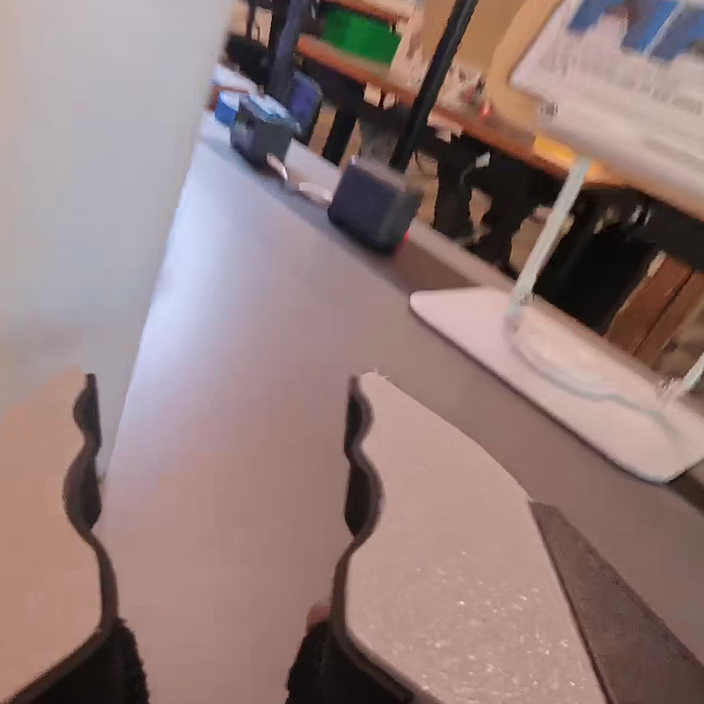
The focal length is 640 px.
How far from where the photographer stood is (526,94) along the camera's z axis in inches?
20.84

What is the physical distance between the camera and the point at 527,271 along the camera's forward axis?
59.2 centimetres

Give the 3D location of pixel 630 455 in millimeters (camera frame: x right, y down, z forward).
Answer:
(175, 73, 468)

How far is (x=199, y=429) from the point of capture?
1.002 ft

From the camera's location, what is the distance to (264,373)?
0.374 metres

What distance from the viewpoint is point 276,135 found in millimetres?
733

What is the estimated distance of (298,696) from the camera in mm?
208

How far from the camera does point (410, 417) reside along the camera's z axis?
11.4 centimetres

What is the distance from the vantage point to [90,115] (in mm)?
159

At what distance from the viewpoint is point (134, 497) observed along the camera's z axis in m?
0.249
